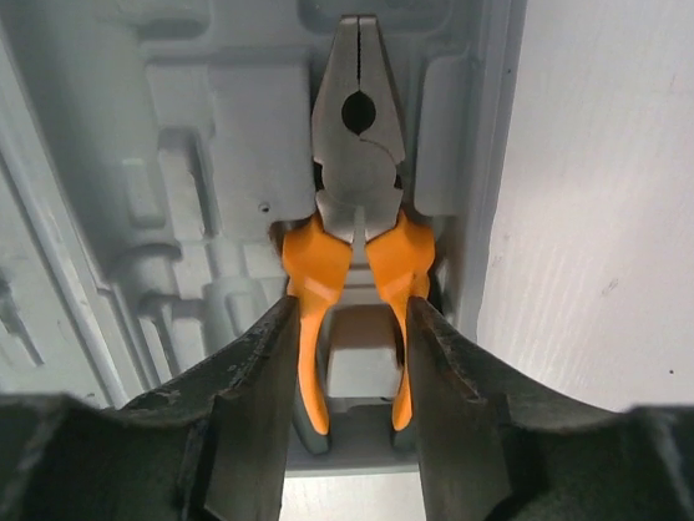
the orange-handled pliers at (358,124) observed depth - 0.123 m
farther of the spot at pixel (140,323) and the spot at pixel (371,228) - The spot at pixel (140,323)
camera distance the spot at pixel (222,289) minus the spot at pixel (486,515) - 0.095 m
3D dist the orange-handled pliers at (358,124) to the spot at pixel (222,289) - 0.075 m
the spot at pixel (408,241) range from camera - 0.140 m
